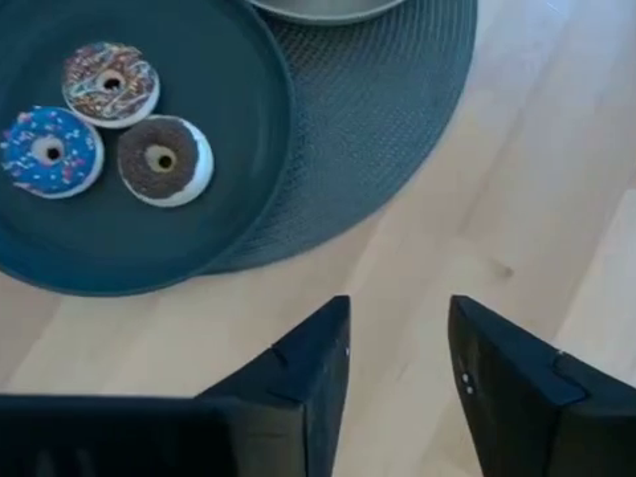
The dark plate @ (256, 158): how do the jaws need to move on all three axes to get there?

68 mm left, 15 mm up, 163 mm forward

